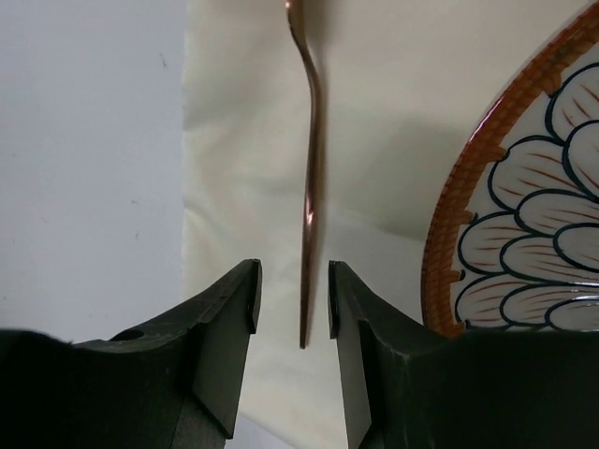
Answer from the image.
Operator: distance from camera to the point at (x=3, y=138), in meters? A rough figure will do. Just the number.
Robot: 0.30
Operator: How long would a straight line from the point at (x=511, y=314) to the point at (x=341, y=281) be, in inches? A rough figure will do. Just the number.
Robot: 3
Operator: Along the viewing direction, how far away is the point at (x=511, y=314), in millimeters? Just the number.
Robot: 136
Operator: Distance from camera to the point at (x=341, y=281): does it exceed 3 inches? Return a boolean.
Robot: true
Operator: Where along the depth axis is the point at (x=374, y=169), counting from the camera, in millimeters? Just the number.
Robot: 153
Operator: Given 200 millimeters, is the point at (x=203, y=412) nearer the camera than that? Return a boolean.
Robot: true
